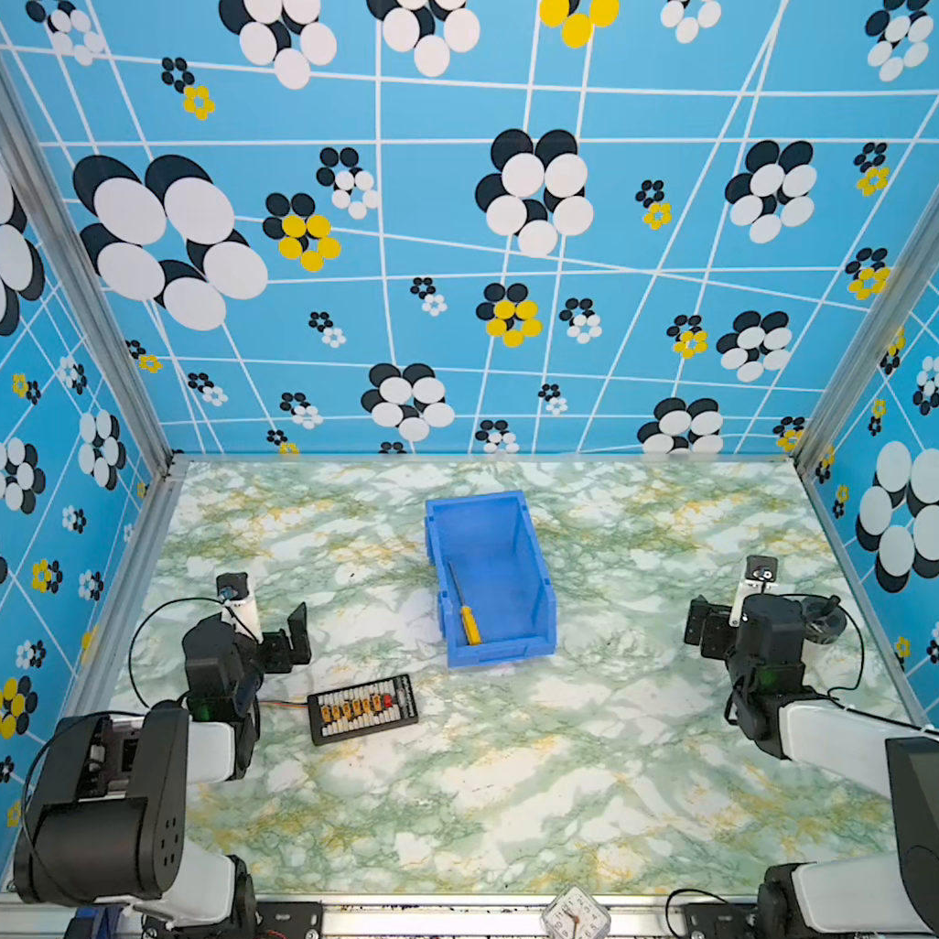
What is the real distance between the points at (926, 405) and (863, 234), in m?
0.258
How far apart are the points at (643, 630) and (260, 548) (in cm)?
61.9
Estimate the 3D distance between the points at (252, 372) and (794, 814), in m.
1.019
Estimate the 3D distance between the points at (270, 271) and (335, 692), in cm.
61.7
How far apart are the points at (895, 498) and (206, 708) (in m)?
1.022
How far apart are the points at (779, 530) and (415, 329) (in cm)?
68.6
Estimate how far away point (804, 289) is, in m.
1.002
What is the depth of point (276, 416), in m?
1.197
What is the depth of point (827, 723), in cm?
60.5
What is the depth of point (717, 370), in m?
1.108
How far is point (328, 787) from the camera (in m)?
0.863
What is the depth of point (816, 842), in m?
0.816
